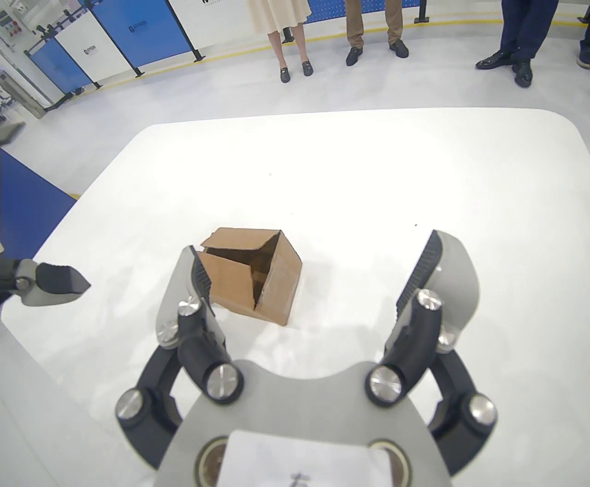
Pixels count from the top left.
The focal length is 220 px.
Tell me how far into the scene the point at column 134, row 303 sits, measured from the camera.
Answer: Roughly 316 mm.
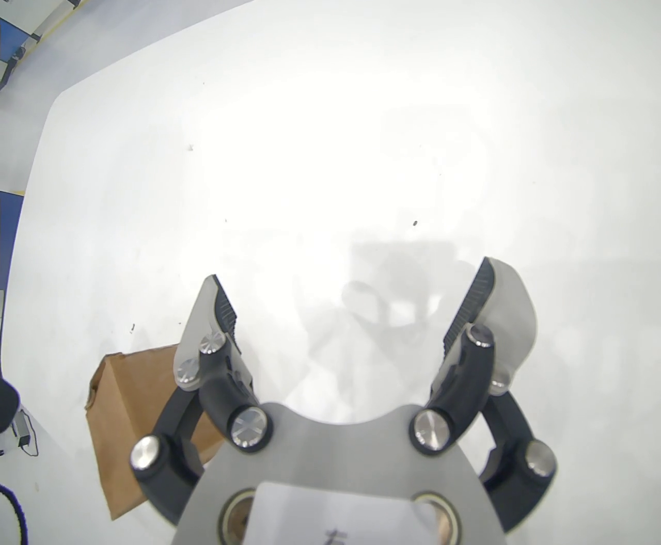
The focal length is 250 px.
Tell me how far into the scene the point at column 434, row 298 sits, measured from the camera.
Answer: Roughly 160 mm.
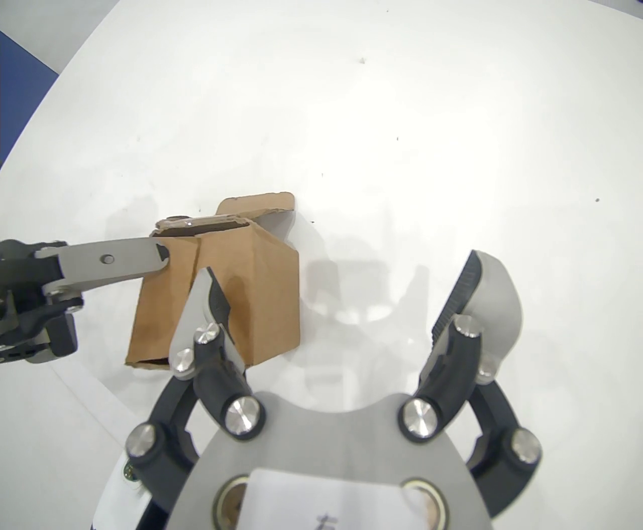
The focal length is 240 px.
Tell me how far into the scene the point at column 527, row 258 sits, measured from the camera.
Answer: Roughly 182 mm.
